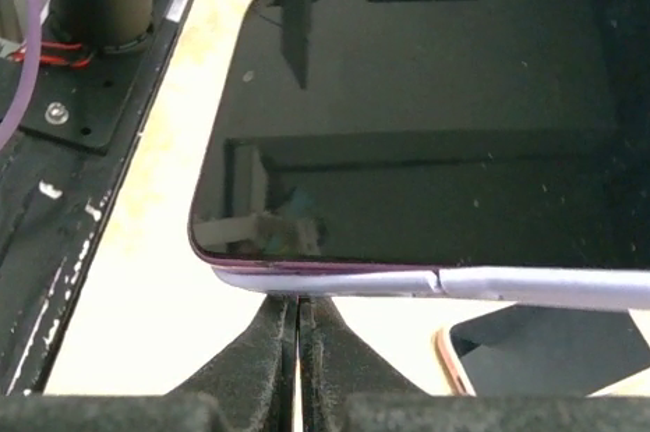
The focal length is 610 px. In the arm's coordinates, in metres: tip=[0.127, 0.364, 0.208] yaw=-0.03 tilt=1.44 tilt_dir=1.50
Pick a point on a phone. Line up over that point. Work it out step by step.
Phone: pixel (525, 350)
Spot straight below the gripper: (297, 289)
Offset right in the picture: about 0.195 m
Offset up in the picture: about 0.064 m, after correcting for the viewing angle (in raw pixels, the point is below the landing spot)
Picture right, in the arm's axes = (cos(yaw), sin(yaw)) = (cos(-0.03), sin(-0.03)) = (1.000, -0.030)
Picture up, in the arm's axes = (-sin(yaw), cos(yaw)) = (0.030, 1.000)
Move = offset right * picture right + offset up * picture up = 0.195 * (1.000, -0.030) + 0.064 * (0.030, 1.000) = (0.197, 0.058) m
New position = tip + move = (0.127, 0.364) + (0.197, 0.058) = (0.324, 0.422) m
Distance to move = sqrt(0.197^2 + 0.058^2) = 0.205 m
Lined up to begin with (within 0.02 m)? 0.205 >= 0.02, so no
